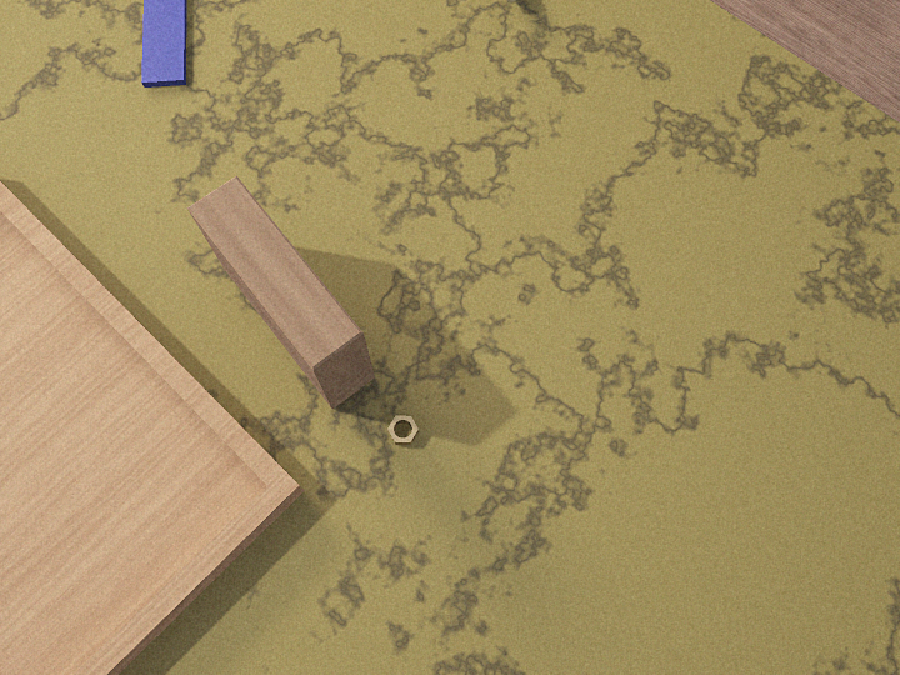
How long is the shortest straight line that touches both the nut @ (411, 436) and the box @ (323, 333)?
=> 1.7 cm
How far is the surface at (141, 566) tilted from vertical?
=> 90 degrees
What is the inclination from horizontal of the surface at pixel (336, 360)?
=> 89 degrees
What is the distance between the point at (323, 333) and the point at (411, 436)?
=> 6.0 cm
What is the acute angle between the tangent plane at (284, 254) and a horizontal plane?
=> 0 degrees
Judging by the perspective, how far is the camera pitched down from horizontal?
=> 72 degrees
